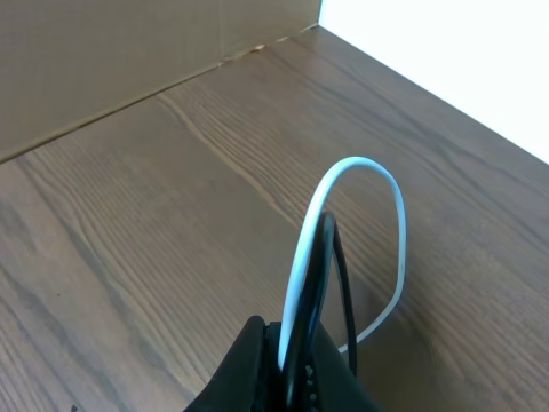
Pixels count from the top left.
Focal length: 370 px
depth of the surface at (538, 100)
1. 0.293 metres 2. 0.486 metres 3. 0.806 metres 4. 0.176 metres
Answer: 2. 0.486 metres
depth from camera for the surface at (419, 330)
1. 0.157 metres 2. 0.103 metres 3. 0.238 metres 4. 0.362 metres
Answer: 4. 0.362 metres
farther from camera: the surface at (95, 49) or the surface at (6, 361)?
1. the surface at (6, 361) 2. the surface at (95, 49)
Answer: 2. the surface at (95, 49)
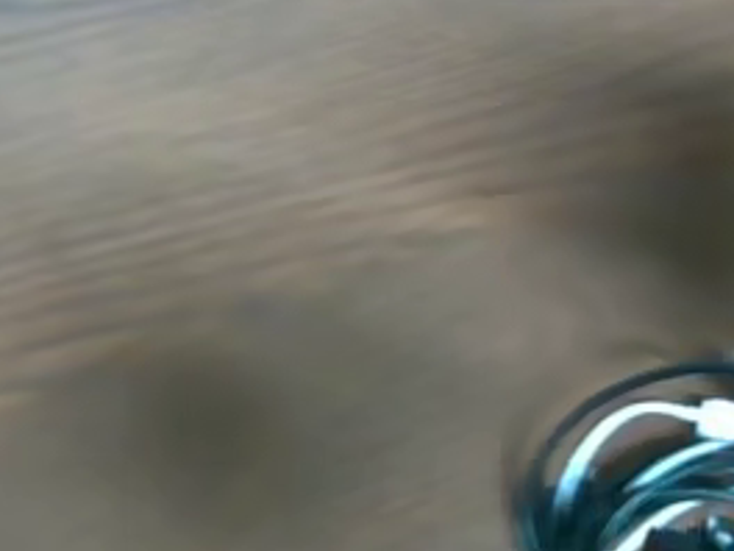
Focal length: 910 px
depth of the surface at (710, 232)
1. 0.200 metres 2. 0.408 metres
Answer: 2. 0.408 metres
depth from camera for the surface at (218, 148)
1. 0.433 metres 2. 0.201 metres 3. 0.933 metres 4. 0.094 metres
Answer: 1. 0.433 metres
farther from camera: the surface at (257, 363) or the surface at (404, 134)?
1. the surface at (257, 363) 2. the surface at (404, 134)
Answer: 2. the surface at (404, 134)
